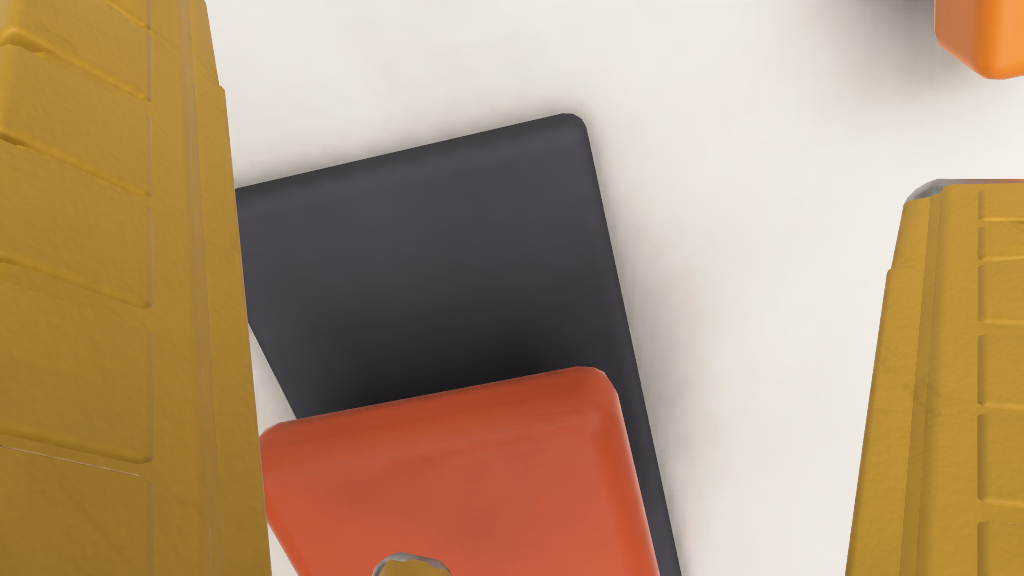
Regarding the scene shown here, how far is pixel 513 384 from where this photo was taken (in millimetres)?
198

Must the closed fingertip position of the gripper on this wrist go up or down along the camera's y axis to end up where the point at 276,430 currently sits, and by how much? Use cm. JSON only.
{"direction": "down", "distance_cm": 3.2}

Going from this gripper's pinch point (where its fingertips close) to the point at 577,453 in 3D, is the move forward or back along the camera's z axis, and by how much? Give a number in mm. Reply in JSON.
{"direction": "forward", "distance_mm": 54}

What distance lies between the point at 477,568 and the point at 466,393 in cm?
4.6

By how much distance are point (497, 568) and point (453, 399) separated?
0.150 feet

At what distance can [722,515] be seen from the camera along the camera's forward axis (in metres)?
0.281

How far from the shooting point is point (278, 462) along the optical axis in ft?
0.646

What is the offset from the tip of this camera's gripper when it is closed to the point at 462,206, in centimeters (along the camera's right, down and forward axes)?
(-1.1, -2.2, 7.3)

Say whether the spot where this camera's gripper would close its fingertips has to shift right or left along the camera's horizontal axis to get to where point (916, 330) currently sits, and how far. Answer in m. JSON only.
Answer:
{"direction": "right", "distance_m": 0.047}

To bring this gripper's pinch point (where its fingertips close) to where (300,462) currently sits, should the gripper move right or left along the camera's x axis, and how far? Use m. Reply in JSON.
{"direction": "left", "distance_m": 0.047}

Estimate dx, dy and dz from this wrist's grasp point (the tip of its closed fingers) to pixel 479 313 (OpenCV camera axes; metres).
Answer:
(-0.008, 0.005, 0.090)

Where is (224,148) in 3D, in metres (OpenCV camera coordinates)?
(-0.030, -0.014, 0.088)

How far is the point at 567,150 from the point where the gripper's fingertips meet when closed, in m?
0.075

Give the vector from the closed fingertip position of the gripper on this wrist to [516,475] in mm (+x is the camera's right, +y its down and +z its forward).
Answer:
(2, 40, 57)

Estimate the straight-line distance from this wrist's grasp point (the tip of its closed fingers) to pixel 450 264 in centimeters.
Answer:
8.4

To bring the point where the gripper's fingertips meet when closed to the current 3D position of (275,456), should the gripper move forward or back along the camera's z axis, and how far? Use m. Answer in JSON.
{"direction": "forward", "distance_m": 0.062}

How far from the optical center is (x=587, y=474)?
7.59 inches

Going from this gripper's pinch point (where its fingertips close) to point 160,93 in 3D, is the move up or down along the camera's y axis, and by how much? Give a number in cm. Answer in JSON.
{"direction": "up", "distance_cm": 2.1}

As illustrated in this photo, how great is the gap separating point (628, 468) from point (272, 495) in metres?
0.082

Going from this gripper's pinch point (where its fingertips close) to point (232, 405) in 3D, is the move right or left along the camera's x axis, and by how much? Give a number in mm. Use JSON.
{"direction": "left", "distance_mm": 21}
